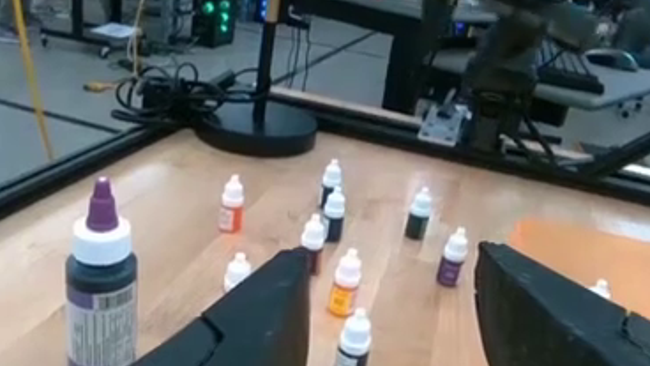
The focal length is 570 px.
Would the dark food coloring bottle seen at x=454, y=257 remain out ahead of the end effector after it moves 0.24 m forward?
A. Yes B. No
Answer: A
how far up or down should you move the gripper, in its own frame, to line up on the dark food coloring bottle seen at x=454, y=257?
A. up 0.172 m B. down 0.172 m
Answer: B
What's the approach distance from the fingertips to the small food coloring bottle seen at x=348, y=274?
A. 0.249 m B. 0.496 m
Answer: A
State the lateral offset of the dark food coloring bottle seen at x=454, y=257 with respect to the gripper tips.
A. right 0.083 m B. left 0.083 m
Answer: A
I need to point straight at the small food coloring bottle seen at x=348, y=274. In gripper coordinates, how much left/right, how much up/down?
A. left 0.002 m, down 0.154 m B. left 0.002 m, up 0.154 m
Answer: A
